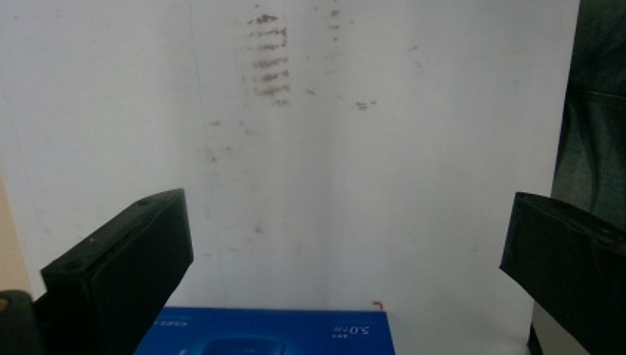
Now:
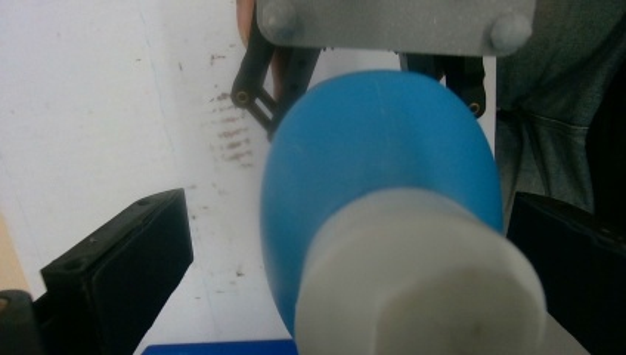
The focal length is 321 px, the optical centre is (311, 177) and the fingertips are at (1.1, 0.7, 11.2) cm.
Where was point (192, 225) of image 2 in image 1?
[211, 169]
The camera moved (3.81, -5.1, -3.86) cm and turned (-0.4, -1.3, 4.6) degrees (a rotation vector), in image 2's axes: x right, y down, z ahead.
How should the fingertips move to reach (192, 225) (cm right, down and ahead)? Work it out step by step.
Same point in image 1: (211, 169)
Lens distortion: small
Corrected for the turn = (211, 169) rotated by (0.4, 1.3, -4.6) degrees = (219, 175)
Disparity in y = 175 − 225 = -50 px
Pixels from centre = 175 − 177 = -2 px
Depth = (focal length × move down − pixels from centre × move ahead) ÷ disparity = (321 × (-5.1) − (-2) × (-3.86)) ÷ (-50) = (-1637.1 − 7.72) ÷ (-50) = -1644.82 ÷ (-50) = 32.9 cm
Right of the camera = (x − centre x) × depth ÷ focal length = (192 − 311) × 32.9 ÷ 321 = -12.2 cm
Down from the camera = (y − centre y) × depth ÷ focal length = (225 − 177) × 32.9 ÷ 321 = 4.9 cm
Offset = (right, down, depth) − fingertips = (-12.2, 4.9, 32.9) − (1.1, 0.7, 11.2) = (-13.3, 4.2, 21.7) cm
Is that point where the fingertips would close? no
